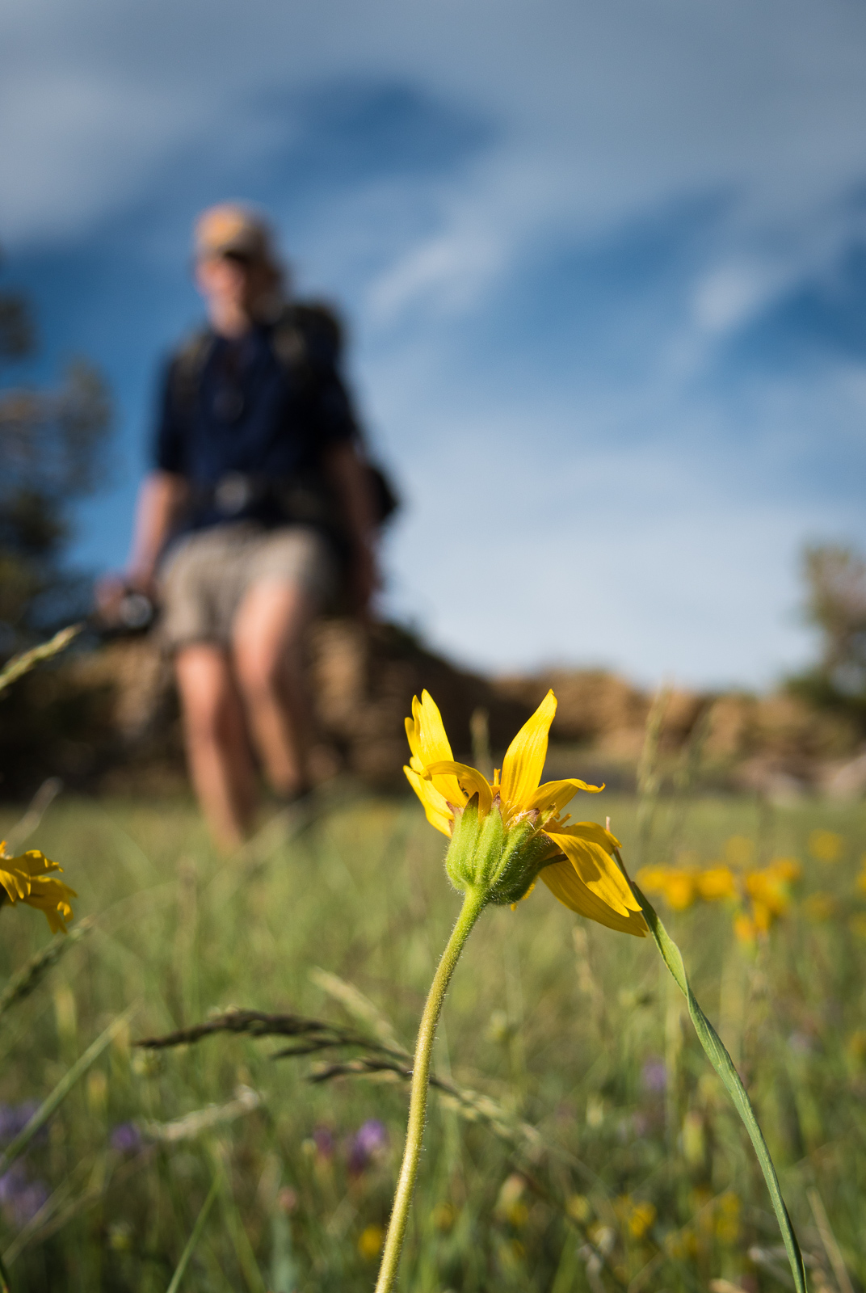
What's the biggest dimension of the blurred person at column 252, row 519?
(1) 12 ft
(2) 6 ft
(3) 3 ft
2
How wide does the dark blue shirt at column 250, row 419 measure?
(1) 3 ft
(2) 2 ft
2
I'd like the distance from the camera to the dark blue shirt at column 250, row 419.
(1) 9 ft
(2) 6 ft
1
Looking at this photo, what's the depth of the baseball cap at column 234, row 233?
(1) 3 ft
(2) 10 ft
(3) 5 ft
2
